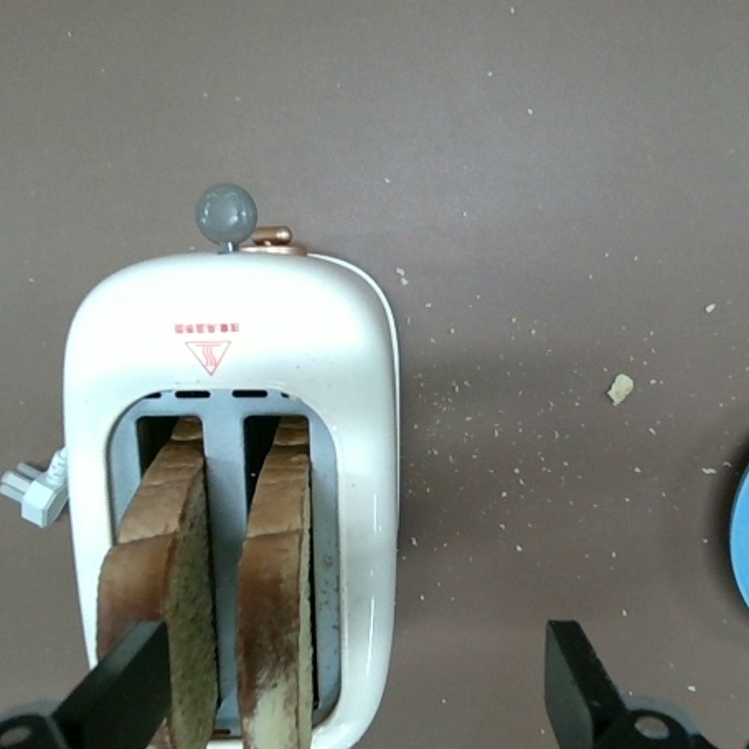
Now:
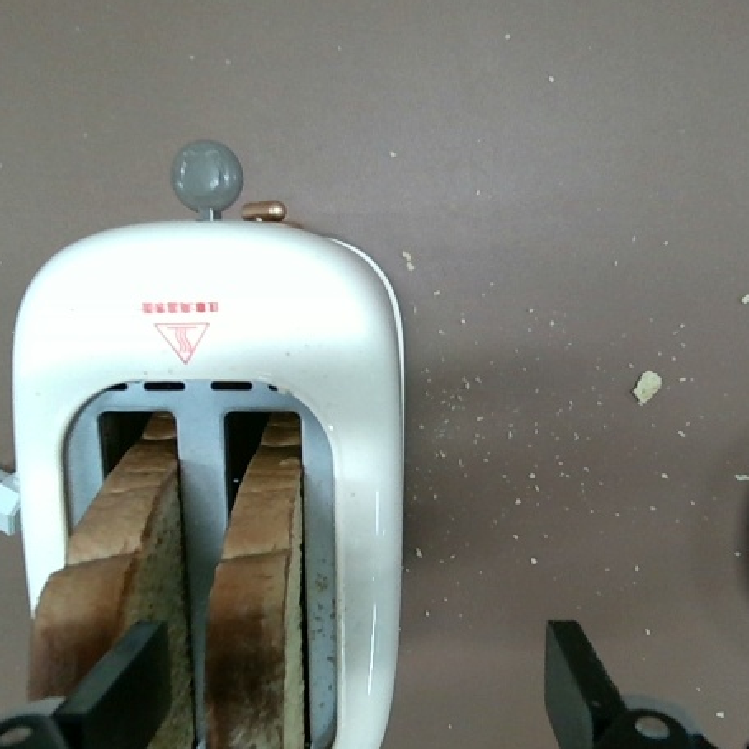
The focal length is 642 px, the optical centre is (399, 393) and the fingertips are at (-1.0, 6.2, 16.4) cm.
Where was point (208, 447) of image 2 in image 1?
[230, 446]
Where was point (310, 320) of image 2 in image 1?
[317, 338]
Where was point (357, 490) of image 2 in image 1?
[357, 482]
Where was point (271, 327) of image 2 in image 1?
[283, 344]
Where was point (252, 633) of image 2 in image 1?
[273, 595]
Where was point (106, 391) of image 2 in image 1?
[143, 399]
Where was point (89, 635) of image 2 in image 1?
[142, 597]
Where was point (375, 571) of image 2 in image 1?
[372, 551]
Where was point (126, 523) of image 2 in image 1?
[165, 509]
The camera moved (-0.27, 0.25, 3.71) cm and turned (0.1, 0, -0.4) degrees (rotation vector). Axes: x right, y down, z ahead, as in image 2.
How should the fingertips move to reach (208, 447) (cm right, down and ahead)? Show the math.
Same point in image 1: (230, 446)
Lens distortion: small
Without the rotation = (230, 446) rotated by (-0.1, 0, 0.4) degrees = (230, 446)
Shift in x = 230 - 208 = 22 px
Pixels from centre = 230 - 399 = -169 px
Depth = (focal length · move right - pixels from centre · move ahead) / shift = (642 · (-0.27) - (-169) · 3.71) / 22 = (-173.34 - (-626.99)) / 22 = 453.65 / 22 = 20.6 cm
Right of the camera = (x - centre x) · depth / focal length = (208 - 399) · 20.6 / 642 = -6.1 cm
Down from the camera = (y - centre y) · depth / focal length = (447 - 393) · 20.6 / 642 = 1.7 cm
From the fingertips = (right, down, depth) - fingertips = (-6.1, 1.7, 20.6) - (-1.0, 6.2, 16.4) = (-5.1, -4.5, 4.2) cm
Would the fingertips close on that exact spot? no
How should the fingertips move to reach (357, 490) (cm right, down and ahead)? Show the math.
Same point in image 1: (357, 482)
Lens distortion: small
Without the rotation = (357, 482) rotated by (-0.1, 0, 0.4) degrees = (356, 483)
Shift in y = 483 - 490 = -7 px, too small to triangulate
Depth ≈ 21.2 cm
Right of the camera = (x - centre x) · depth / focal length = (357 - 399) · 21.2 / 642 = -1.4 cm
Down from the camera = (y - centre y) · depth / focal length = (490 - 393) · 21.2 / 642 = 3.2 cm
From the fingertips = (right, down, depth) - fingertips = (-1.4, 3.2, 21.2) - (-1.0, 6.2, 16.4) = (-0.4, -3.0, 4.8) cm
Would the fingertips close on that exact spot? no
